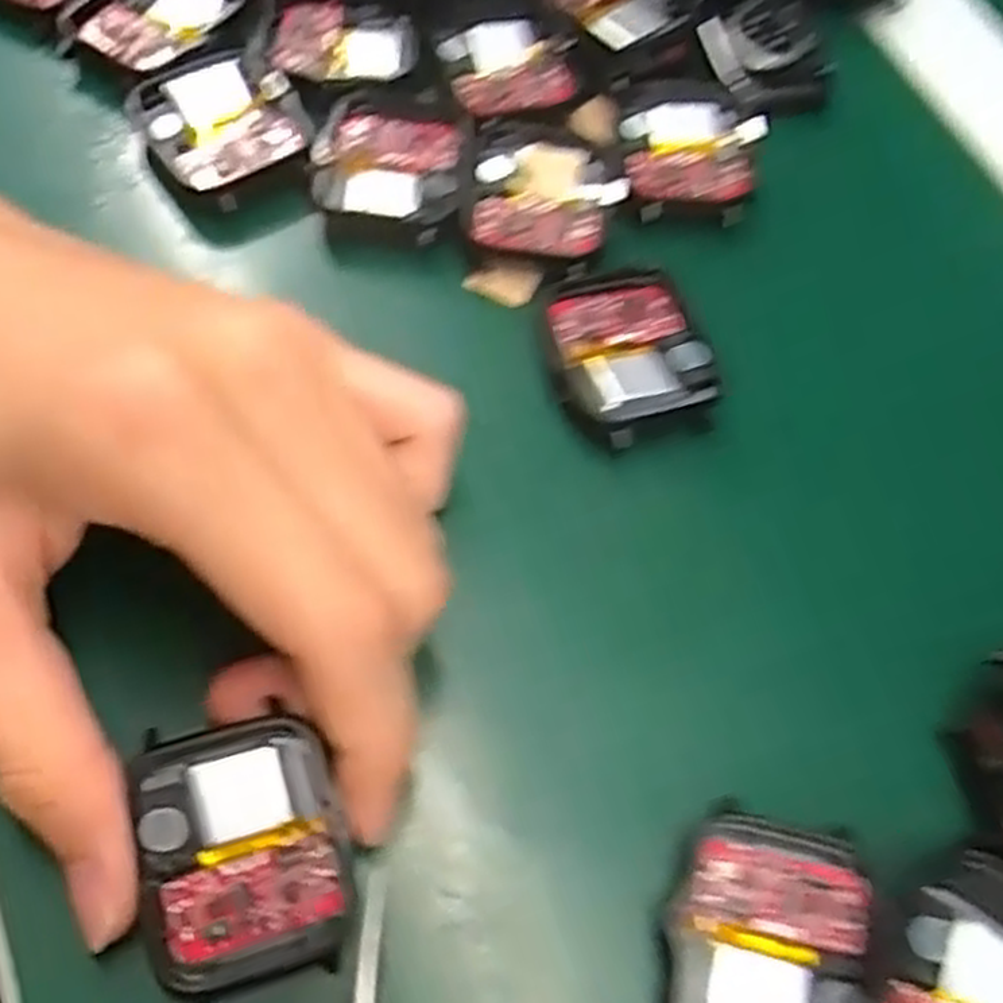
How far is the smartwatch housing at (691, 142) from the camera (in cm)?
27.8
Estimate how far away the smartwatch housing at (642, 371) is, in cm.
25.0
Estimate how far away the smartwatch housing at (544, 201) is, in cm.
27.0
